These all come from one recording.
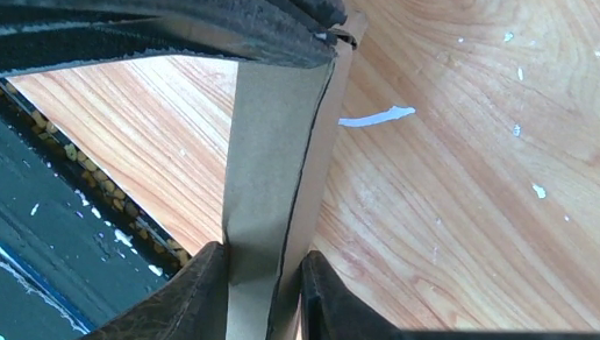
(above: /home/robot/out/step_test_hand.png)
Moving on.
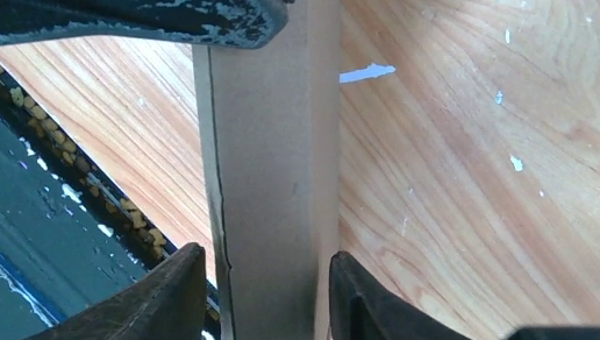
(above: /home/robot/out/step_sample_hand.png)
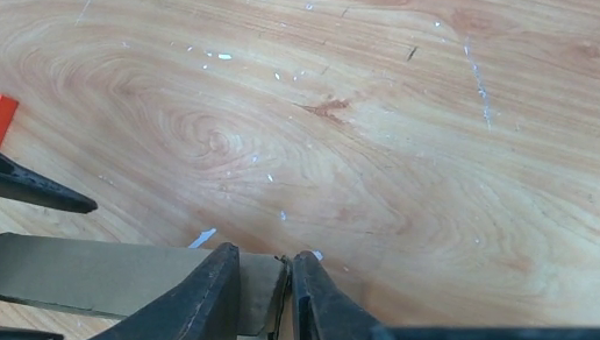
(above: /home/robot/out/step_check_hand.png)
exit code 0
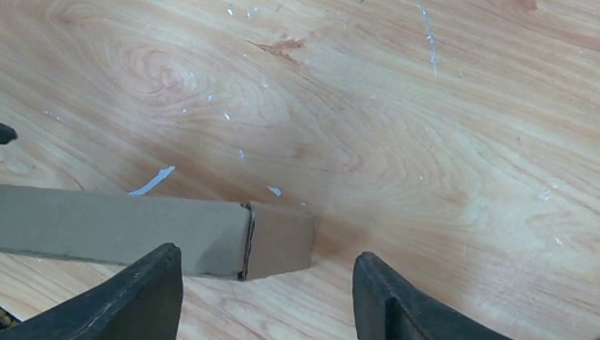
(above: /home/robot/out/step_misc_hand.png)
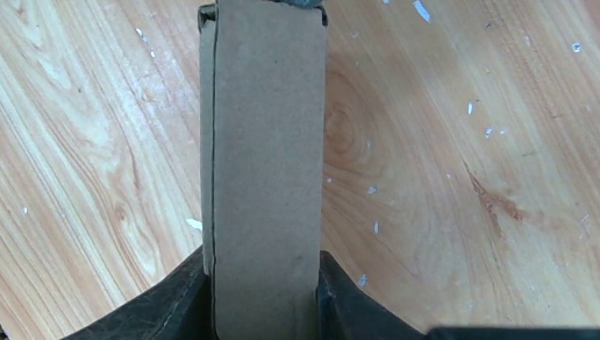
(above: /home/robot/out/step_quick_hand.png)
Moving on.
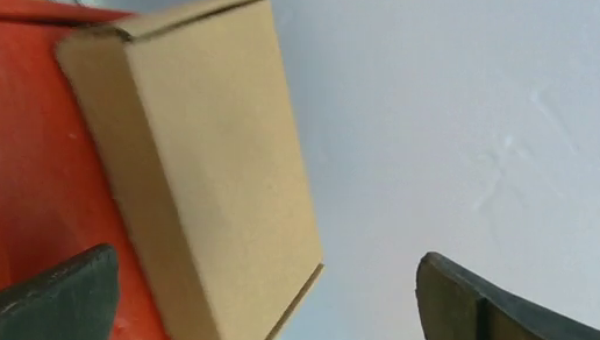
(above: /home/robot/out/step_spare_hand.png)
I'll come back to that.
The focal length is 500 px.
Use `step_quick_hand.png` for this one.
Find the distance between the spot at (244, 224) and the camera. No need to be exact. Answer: 0.10 m
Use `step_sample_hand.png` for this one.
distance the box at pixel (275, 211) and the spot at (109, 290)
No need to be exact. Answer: 0.16 m
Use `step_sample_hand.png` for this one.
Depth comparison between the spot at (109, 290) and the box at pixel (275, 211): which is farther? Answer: The spot at (109, 290)
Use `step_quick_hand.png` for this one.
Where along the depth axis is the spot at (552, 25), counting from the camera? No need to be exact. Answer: 0.18 m
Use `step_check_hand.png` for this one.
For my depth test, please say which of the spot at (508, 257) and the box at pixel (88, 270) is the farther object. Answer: The spot at (508, 257)
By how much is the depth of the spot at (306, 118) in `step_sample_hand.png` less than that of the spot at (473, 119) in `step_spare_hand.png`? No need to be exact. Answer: 0.09 m
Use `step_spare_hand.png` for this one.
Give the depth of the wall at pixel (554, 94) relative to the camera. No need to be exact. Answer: 0.19 m
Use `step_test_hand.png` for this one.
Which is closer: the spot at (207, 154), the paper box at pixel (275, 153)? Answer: The paper box at pixel (275, 153)
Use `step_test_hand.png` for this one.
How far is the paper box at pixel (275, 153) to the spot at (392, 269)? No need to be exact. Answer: 0.12 m
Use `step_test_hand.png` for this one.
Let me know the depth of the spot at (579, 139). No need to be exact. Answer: 0.19 m
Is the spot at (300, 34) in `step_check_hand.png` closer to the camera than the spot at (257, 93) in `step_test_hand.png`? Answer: No
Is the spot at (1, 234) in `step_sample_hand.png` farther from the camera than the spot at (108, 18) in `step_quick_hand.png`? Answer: Yes
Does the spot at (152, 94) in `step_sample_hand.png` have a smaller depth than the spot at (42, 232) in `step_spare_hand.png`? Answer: No
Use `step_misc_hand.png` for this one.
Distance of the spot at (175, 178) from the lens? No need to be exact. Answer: 0.26 m
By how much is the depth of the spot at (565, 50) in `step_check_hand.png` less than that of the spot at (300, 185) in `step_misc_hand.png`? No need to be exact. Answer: 0.04 m
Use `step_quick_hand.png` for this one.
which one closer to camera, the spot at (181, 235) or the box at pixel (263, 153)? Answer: The box at pixel (263, 153)
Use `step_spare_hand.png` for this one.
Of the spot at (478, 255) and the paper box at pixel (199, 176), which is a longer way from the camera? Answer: The spot at (478, 255)
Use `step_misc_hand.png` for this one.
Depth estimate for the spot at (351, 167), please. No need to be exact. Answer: 0.24 m
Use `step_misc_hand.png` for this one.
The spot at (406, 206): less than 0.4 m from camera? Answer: Yes
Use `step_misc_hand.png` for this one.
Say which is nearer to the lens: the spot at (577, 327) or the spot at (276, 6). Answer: The spot at (577, 327)
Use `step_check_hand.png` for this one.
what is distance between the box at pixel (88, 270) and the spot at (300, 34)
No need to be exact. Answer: 0.16 m
